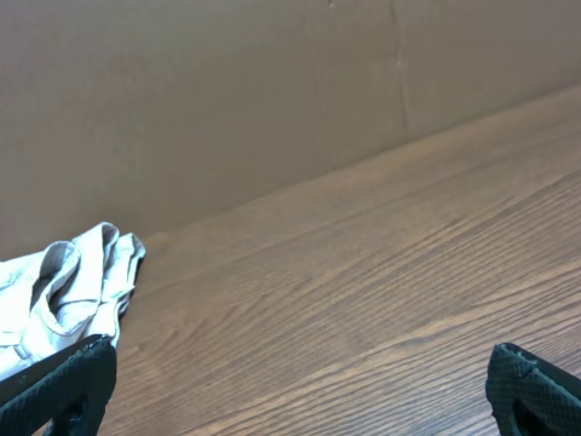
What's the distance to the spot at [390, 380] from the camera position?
Its depth is about 28.4 cm.
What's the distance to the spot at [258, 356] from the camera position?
Its depth is about 33.8 cm.
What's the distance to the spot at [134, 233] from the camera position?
Its depth is about 60.5 cm.
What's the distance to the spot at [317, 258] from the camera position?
Its depth is about 44.4 cm.
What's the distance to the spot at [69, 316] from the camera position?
Its depth is about 41.5 cm.
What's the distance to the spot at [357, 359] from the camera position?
Its depth is about 30.9 cm.
